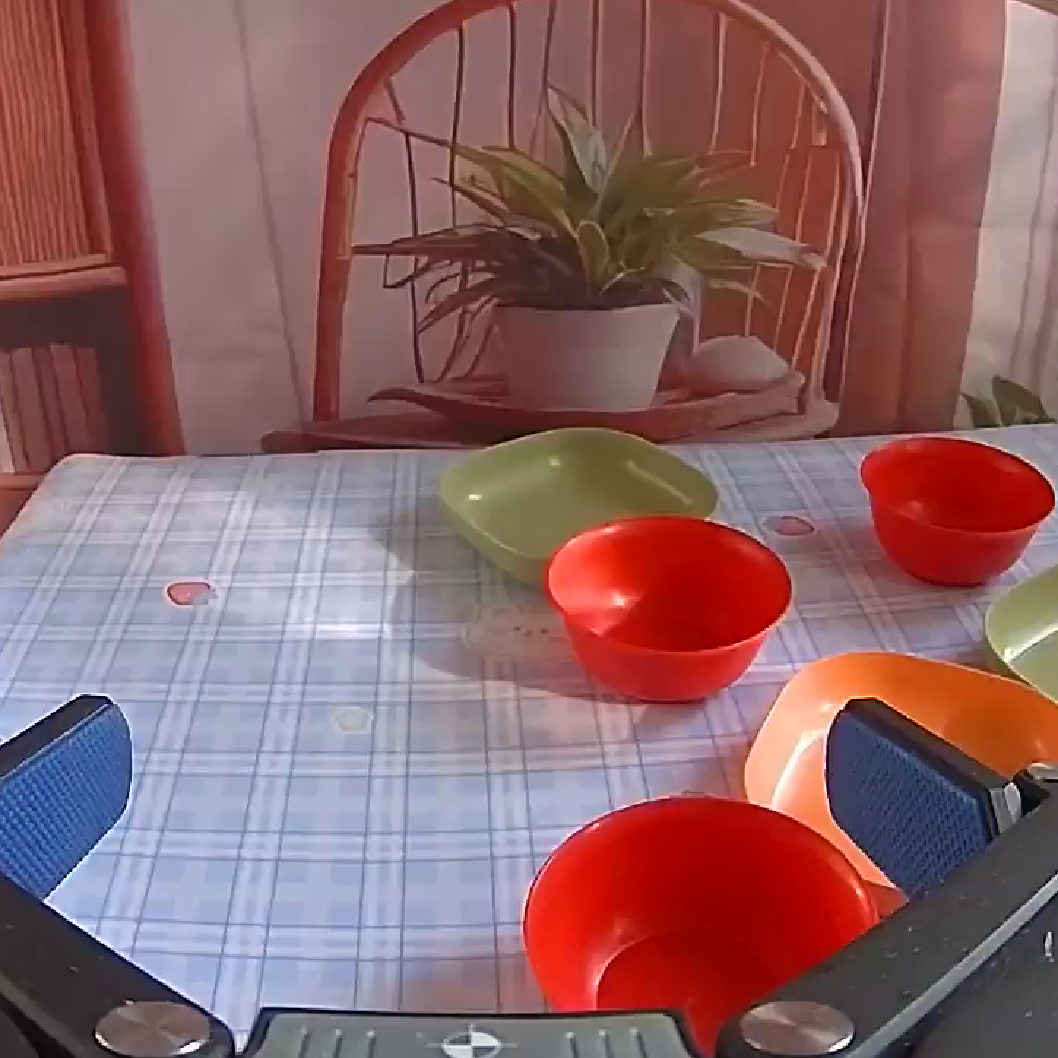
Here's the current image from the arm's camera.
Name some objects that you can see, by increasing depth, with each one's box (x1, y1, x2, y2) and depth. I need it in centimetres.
1. red bowl: [523, 796, 877, 1052]; 37.0 cm
2. red bowl: [545, 516, 792, 701]; 55.6 cm
3. red bowl: [861, 435, 1055, 586]; 62.8 cm
4. green plate: [438, 428, 718, 583]; 67.4 cm

